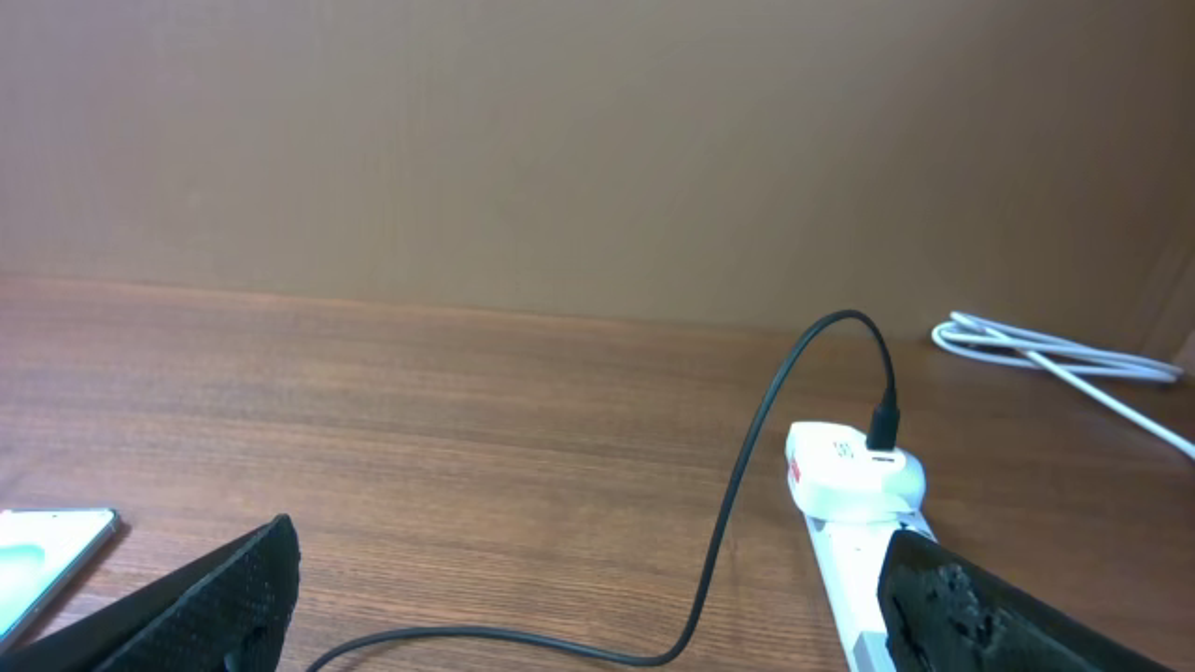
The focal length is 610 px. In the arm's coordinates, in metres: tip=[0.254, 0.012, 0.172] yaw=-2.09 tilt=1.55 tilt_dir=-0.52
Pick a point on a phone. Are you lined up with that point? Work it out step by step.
Phone: at (51, 540)
Spot straight below the gripper: below the image
Gap right in the image ≈ -0.280 m
Gap up in the image ≈ 0.170 m
Image right, in the arm's axes = (cos(yaw), sin(yaw)) = (cos(-2.09), sin(-2.09)) = (-0.496, -0.868)
Image up, in the arm's axes = (-sin(yaw), cos(yaw)) = (0.868, -0.496)
Move = gap right × image right + gap up × image up = -0.280 × (-0.496, -0.868) + 0.170 × (0.868, -0.496) = (0.286, 0.159) m
Target = tip + move = (0.254, 0.012) + (0.286, 0.159) = (0.540, 0.171) m
Length of the move = √(0.286² + 0.159²) = 0.327 m
Lined up (within 0.02 m)? 0.327 ≥ 0.02, so no
